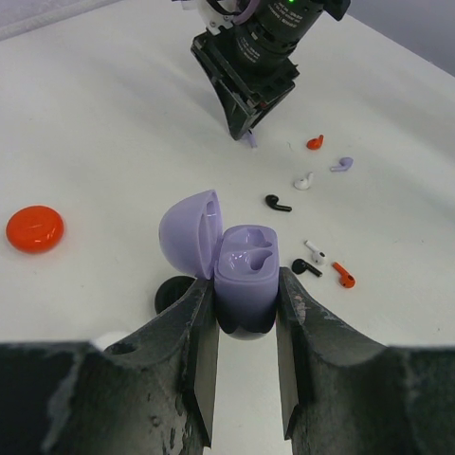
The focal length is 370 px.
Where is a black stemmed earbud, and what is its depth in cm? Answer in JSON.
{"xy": [271, 199], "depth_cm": 42.0}
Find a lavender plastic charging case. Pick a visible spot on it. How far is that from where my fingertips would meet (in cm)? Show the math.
Where the fingertips would meet: pixel (247, 274), depth ≈ 14.9 cm
Lavender plastic charging case: pixel (240, 256), depth ≈ 12.0 cm
Ahead = object depth − fingertip depth = 12.0 − 14.9 = -2.9 cm
Right of the fingertips ≈ -0.2 cm
Down from the fingertips ≈ -1.0 cm
Distance = √(ahead² + right² + down²) = √((-2.9)² + (-0.2)² + (-1.0)²) = 3.1 cm
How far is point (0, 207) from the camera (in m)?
0.368
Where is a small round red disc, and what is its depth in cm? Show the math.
Position in the image: (35, 229)
Edges: (17, 247), (53, 211)
Size in pixels = √((53 − 17)² + (247 − 211)²) = 51 px
Real size ≈ 4.7 cm
Depth = focal length × real size / size in pixels = 370 × 4.7 / 51 = 34.1 cm
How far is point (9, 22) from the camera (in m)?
0.498
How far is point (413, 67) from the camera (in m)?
0.631
